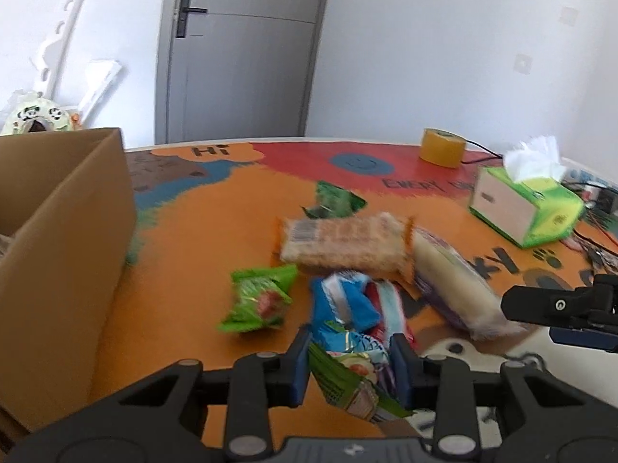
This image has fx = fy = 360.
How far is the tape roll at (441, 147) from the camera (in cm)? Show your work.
Real span ≈ 7.7 cm
Edge pixels: (421, 142), (464, 155)
Span in pixels = √((464 − 421)² + (155 − 142)²) = 45 px
Distance = focal length × real span ÷ span in pixels = 360 × 7.7 ÷ 45 = 61.6 cm
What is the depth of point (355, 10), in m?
1.38
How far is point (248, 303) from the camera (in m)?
0.19
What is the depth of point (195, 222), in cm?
29.8
